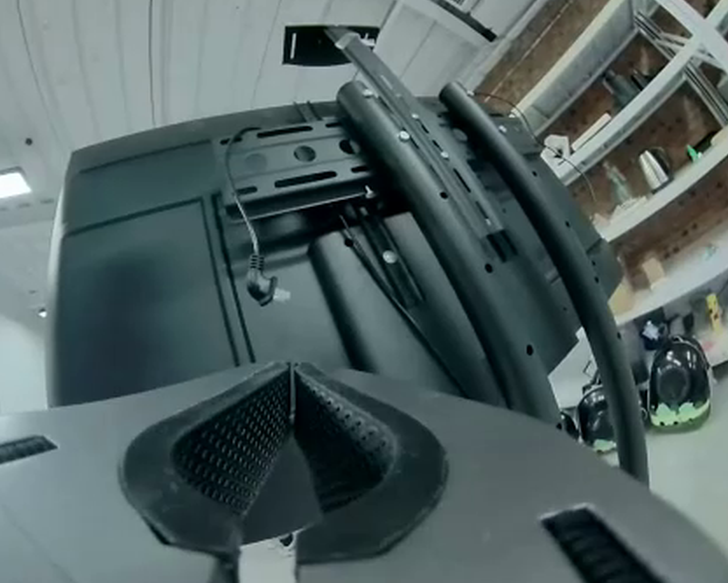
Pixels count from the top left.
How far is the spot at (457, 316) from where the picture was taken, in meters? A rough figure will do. 0.35 meters
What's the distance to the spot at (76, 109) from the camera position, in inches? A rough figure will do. 29 inches
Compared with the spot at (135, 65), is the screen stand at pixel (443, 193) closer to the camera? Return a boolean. true
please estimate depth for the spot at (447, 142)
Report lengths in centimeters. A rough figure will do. 39 centimeters
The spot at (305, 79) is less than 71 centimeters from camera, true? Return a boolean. false
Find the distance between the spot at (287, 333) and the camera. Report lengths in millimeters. 315 millimeters
